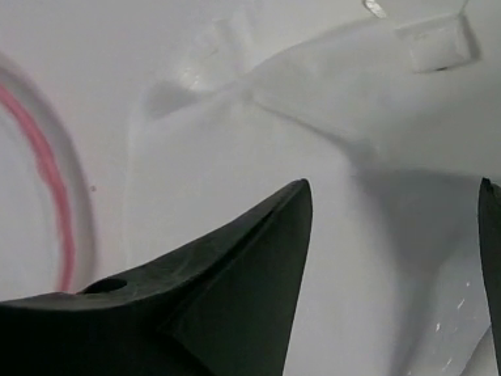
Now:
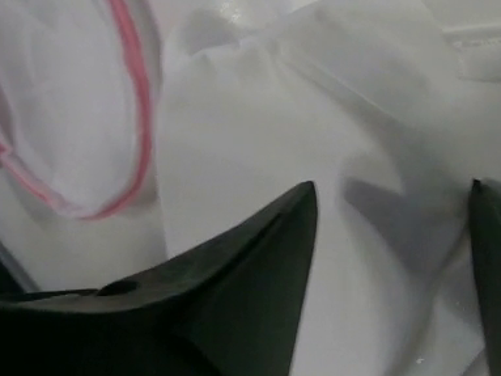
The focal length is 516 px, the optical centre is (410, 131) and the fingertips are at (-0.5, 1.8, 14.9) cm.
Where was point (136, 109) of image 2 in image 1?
[56, 217]
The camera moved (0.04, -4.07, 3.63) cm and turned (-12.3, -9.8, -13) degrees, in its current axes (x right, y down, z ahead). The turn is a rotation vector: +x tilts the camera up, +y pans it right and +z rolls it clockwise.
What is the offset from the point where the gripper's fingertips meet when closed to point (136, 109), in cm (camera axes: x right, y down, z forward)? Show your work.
Same point in image 1: (56, 217)
Lens distortion: small
Corrected for the turn = (56, 217) rotated by (12.3, 9.8, 13) degrees = (175, 38)
Shift in y = 38 - 109 = -71 px
Pixels from centre = 38 - 131 = -93 px
Depth = (focal length · move down - pixels from centre · move ahead) / shift = (516 · (-4.07) - (-93) · 3.63) / (-71) = (-2100.12 - (-337.59)) / (-71) = -1762.53 / (-71) = 24.8 cm
Right of the camera = (x - centre x) · depth / focal length = (136 - 410) · 24.8 / 516 = -13.2 cm
Down from the camera = (y - centre y) · depth / focal length = (109 - 131) · 24.8 / 516 = -1.1 cm
Offset = (right, down, depth) - fingertips = (-13.2, -1.1, 24.8) - (-0.5, 1.8, 14.9) = (-12.7, -2.9, 9.9) cm
Between the fingers? no
